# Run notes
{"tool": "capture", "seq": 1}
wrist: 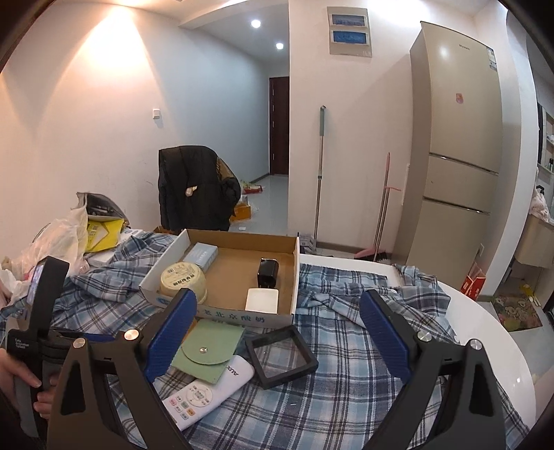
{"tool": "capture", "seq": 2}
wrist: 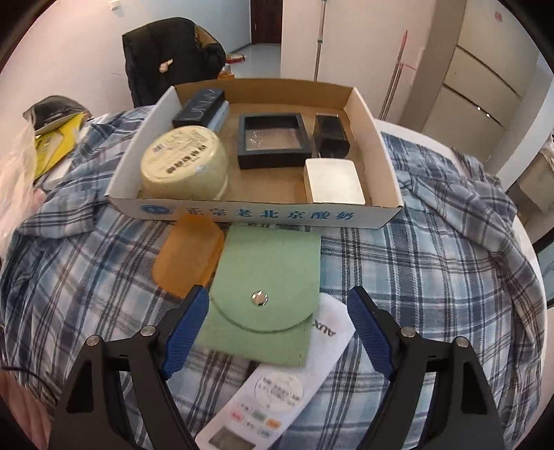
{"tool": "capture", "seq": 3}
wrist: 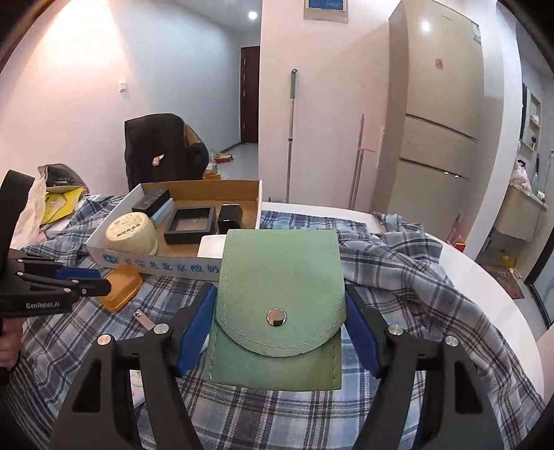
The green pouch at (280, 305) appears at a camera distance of 0.1 m.
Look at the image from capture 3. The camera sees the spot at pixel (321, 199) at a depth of 1.7 m.
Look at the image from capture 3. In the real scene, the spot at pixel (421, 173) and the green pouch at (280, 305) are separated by 1.2 m, point to point.
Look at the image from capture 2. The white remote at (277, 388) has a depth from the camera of 0.1 m.
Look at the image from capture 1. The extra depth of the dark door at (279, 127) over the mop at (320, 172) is 2.5 m.
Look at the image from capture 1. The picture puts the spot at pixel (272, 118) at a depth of 4.0 m.
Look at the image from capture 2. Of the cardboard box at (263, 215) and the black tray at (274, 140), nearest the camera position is the cardboard box.
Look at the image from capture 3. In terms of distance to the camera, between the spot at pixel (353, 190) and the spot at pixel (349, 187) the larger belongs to the spot at pixel (349, 187).
